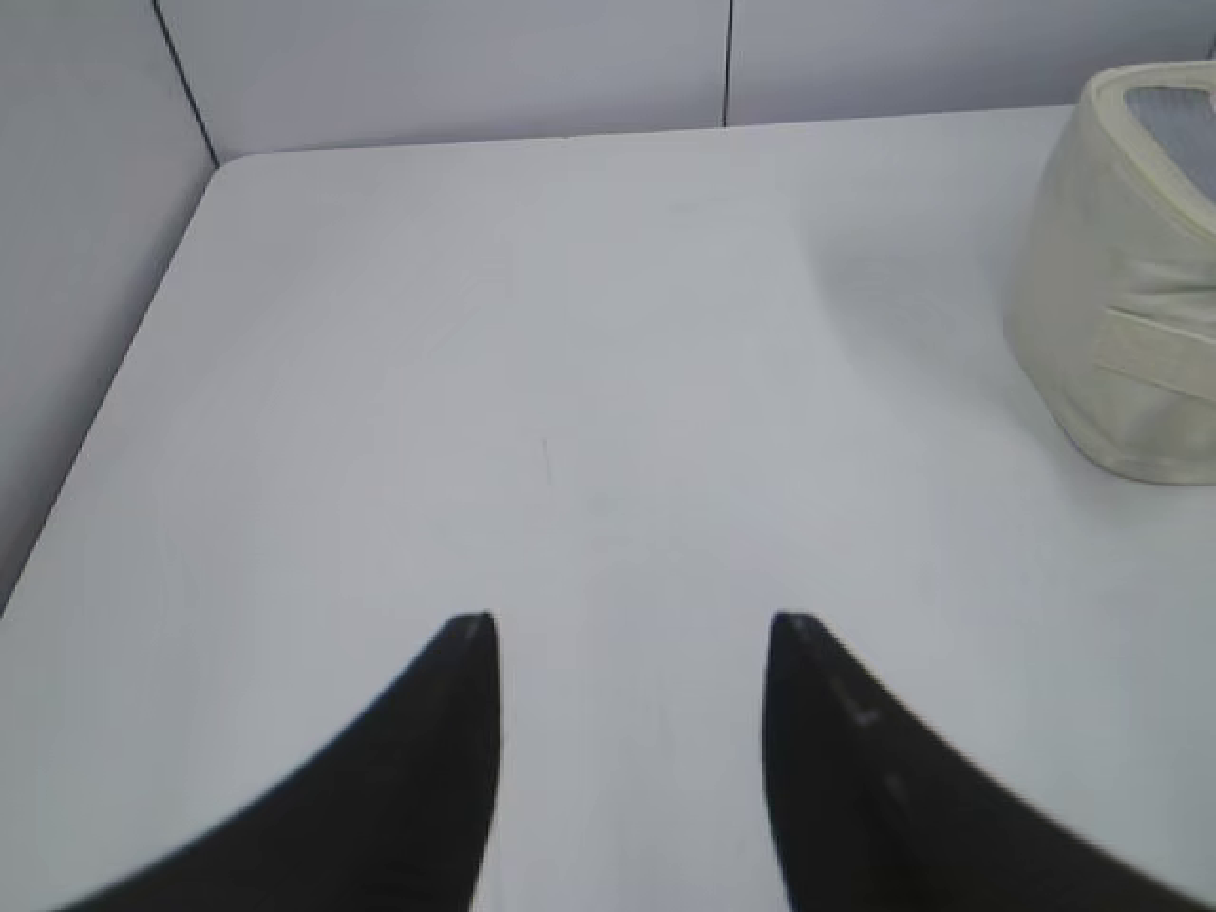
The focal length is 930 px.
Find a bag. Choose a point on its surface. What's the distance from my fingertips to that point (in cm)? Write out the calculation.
Where the fingertips would meet: pixel (629, 700), depth ~ 12.0 cm
Bag: pixel (1123, 284), depth ~ 39.4 cm
Ahead = object depth - fingertip depth = 39.4 - 12.0 = 27.4 cm
Right of the fingertips ~ 21.3 cm
Down from the fingertips ~ -9.4 cm
Straight-line distance = sqrt(ahead**2 + right**2 + down**2) = sqrt(27.4**2 + 21.3**2 + (-9.4)**2) = 36.0 cm
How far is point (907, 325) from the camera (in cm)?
52.3
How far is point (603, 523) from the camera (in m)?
0.434
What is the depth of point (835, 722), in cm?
8.9
